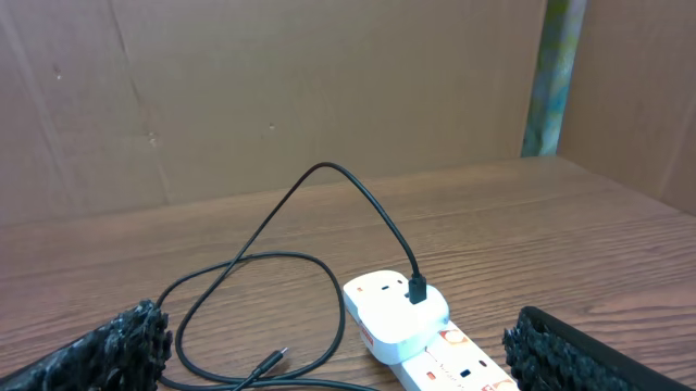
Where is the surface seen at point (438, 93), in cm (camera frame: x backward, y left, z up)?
(-61.6, -16.4, 17.5)

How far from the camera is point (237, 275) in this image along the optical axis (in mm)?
414

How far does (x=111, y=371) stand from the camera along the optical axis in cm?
7.2

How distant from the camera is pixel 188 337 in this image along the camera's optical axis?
32.9 cm

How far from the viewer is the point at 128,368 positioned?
0.077 m

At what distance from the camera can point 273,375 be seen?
0.287 m

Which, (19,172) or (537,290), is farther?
(19,172)

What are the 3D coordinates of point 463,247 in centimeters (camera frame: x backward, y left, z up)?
(-43.4, -14.7, -6.5)

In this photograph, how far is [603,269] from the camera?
37.9 cm

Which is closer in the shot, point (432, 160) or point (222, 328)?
point (222, 328)

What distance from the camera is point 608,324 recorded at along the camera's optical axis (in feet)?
1.024

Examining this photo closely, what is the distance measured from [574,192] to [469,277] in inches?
11.60

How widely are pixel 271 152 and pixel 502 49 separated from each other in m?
0.437

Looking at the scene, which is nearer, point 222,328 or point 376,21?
point 222,328

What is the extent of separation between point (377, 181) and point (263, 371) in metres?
0.408

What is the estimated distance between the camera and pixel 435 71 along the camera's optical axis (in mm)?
600

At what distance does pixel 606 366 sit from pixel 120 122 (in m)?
0.641

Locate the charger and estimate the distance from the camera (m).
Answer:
(418, 289), 0.270 m
